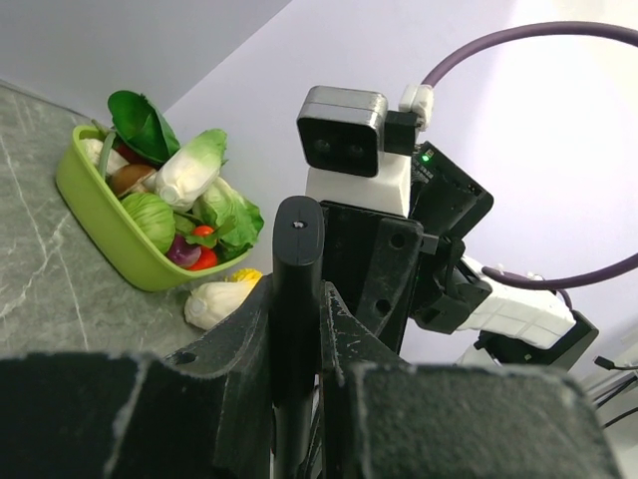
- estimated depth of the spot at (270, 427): 10.4cm
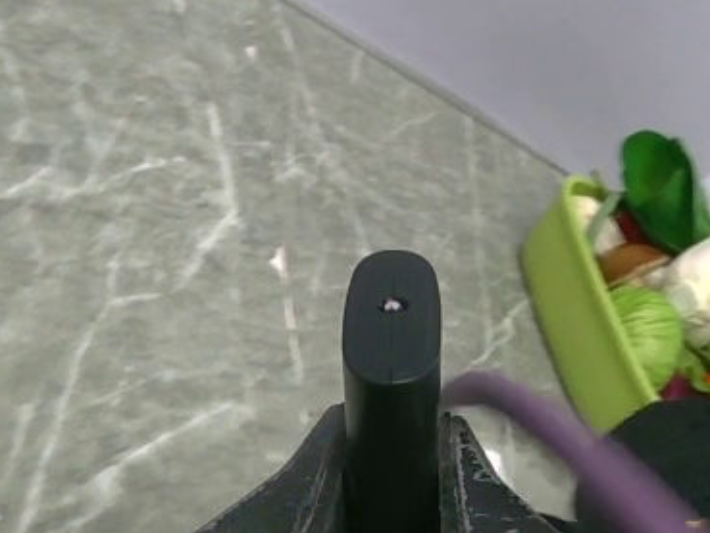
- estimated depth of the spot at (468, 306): 60.0cm
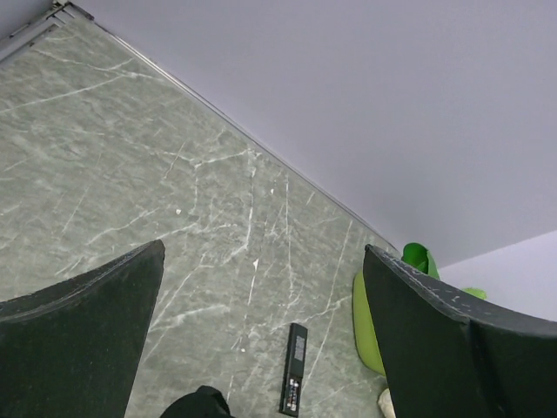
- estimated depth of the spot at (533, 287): 84.9cm
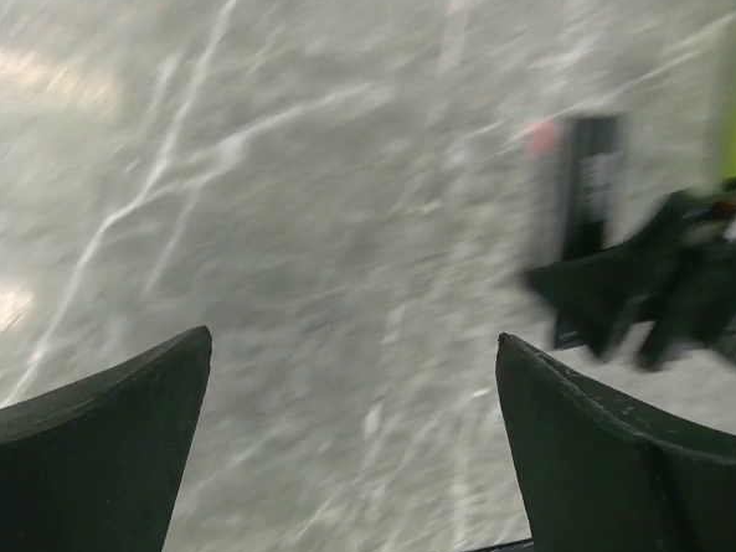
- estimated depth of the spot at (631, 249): 24.9cm
